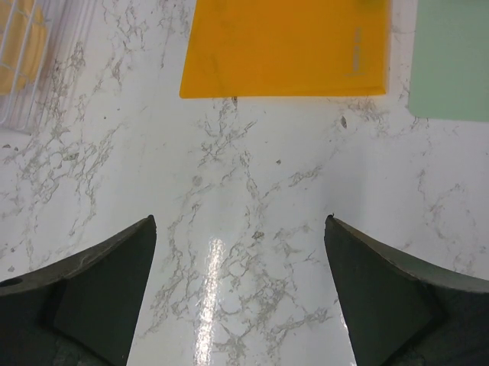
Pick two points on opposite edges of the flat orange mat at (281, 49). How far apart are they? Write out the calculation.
Actual size ≈ 23.9 cm
Endpoints: (188, 49), (386, 49)
Apparent size = 386 − 188 = 198 px
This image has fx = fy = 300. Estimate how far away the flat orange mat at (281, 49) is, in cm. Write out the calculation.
Depth = focal length × actual size / apparent size = 300 × 23.9 / 198 = 36.2 cm
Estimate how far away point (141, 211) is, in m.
0.36
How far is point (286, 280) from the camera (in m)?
0.30
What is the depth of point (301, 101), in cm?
33.5
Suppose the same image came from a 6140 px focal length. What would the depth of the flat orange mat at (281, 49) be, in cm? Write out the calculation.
Depth = focal length × actual size / apparent size = 6140 × 23.9 / 198 = 741.1 cm
